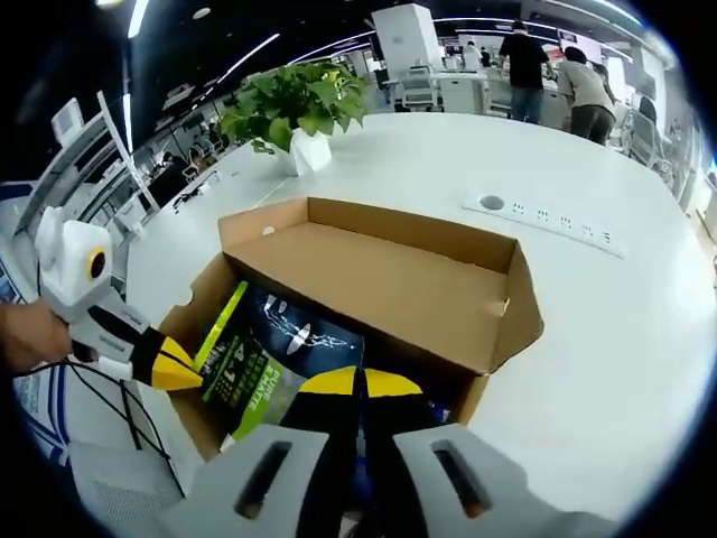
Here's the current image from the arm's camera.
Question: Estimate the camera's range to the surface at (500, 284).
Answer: Roughly 19.6 cm.

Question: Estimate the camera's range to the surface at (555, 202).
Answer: Roughly 28.4 cm.

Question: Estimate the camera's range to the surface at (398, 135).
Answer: Roughly 62.9 cm.

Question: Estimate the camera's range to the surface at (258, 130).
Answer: Roughly 44.6 cm.

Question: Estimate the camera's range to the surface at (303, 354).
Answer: Roughly 14.3 cm.

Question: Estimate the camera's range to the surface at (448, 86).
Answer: Roughly 206.3 cm.

